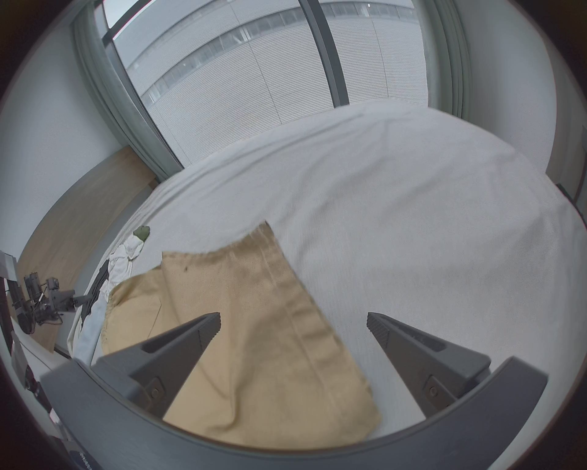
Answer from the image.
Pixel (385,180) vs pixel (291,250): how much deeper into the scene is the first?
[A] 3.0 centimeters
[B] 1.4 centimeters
A
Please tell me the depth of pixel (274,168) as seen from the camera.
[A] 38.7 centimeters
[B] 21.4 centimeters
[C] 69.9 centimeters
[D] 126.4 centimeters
A
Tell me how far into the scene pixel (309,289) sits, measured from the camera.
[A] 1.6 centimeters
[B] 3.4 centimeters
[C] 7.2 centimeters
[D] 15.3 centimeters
D
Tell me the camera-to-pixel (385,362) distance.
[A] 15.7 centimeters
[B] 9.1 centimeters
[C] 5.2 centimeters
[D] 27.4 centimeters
B
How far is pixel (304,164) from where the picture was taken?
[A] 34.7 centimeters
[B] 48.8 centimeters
A
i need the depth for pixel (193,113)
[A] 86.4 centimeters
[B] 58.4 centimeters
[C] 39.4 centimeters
A
